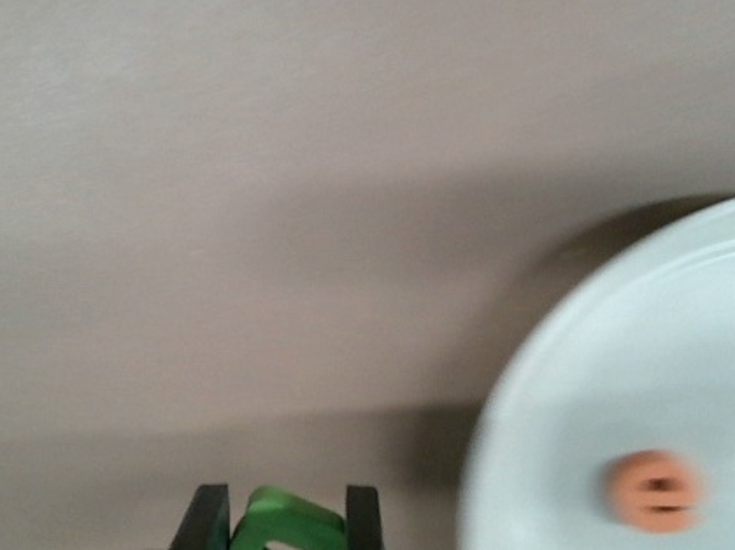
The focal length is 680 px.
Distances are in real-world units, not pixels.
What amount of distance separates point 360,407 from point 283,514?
7.6 centimetres

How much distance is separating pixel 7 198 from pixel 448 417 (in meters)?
0.156

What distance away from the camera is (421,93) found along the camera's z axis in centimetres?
20.0

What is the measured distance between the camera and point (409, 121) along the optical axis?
0.663 feet

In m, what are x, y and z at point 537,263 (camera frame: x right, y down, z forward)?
(0.052, -0.003, 0.210)

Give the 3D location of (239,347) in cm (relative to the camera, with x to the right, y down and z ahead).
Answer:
(-4.1, 2.3, 21.7)

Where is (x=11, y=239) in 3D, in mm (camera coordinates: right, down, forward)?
(-113, -11, 210)

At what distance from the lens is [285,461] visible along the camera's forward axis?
0.224 metres

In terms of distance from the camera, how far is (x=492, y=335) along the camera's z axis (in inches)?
8.46

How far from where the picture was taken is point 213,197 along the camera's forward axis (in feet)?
0.679

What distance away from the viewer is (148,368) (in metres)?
0.218

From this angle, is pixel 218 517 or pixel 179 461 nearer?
pixel 218 517

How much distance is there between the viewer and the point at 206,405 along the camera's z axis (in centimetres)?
22.1

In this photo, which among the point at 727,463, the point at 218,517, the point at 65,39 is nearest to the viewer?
the point at 218,517

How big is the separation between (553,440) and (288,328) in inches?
3.55

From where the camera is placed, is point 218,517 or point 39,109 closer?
point 218,517

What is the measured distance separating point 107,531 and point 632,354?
0.184 metres

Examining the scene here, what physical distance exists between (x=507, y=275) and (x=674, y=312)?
0.165 ft

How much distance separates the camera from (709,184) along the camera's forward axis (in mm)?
205

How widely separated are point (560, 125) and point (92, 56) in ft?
0.460

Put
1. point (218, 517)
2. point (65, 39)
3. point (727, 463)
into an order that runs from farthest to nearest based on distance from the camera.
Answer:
point (727, 463) → point (65, 39) → point (218, 517)

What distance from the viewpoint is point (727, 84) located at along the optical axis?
0.655 feet

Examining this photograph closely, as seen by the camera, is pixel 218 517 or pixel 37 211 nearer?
pixel 218 517
